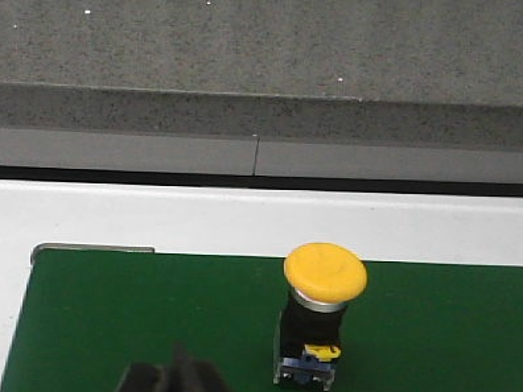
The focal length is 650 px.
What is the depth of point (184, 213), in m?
0.559
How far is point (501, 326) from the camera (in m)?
0.378
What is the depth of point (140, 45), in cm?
58.4
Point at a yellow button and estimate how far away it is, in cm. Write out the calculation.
Position in the image: (322, 271)
Opposite edges: (284, 273), (365, 273)
Size in the image = 365 − 284 = 81 px
Physical size ≈ 3.6 cm
Distance = focal length × physical size ÷ size in the image = 650 × 3.6 ÷ 81 = 28.9 cm
